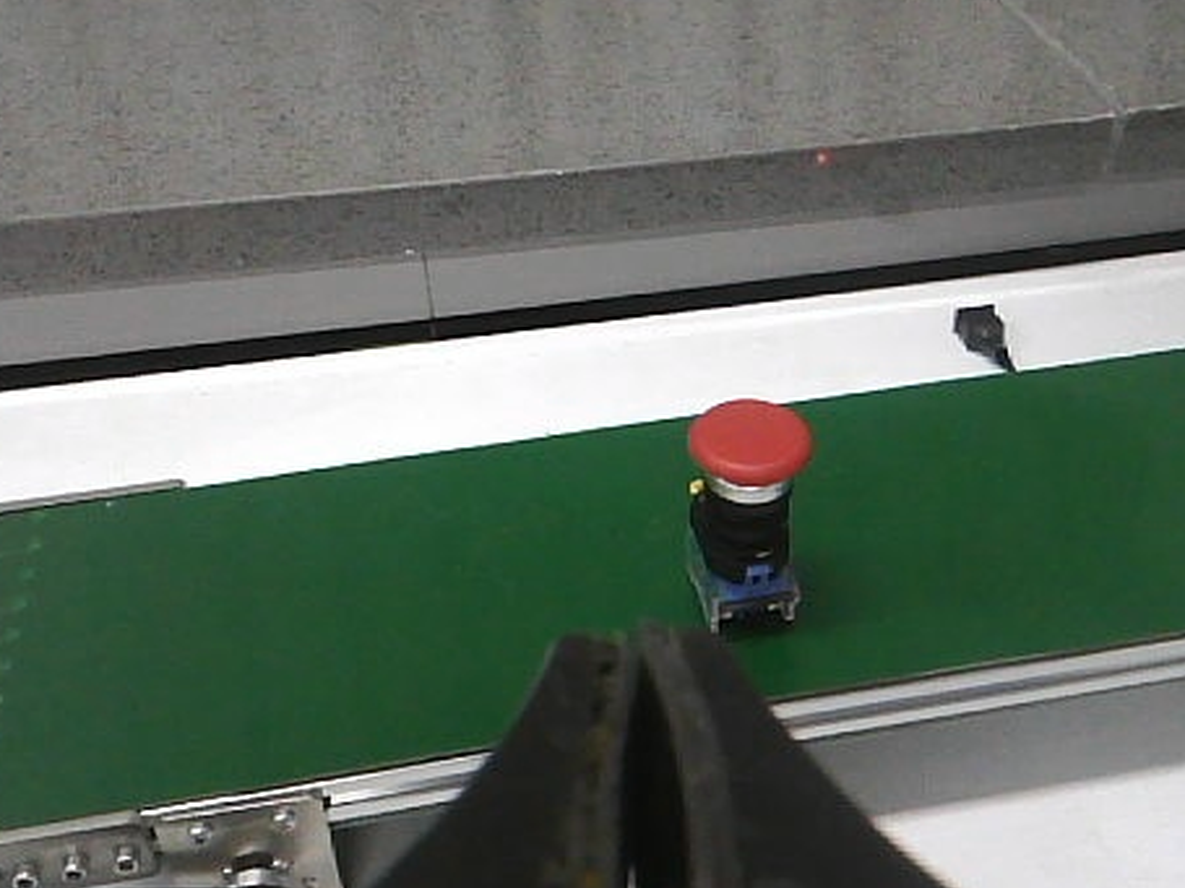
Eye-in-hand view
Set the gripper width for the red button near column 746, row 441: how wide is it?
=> 3.7cm wide.
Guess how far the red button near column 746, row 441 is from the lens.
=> Estimated at 38.6cm.
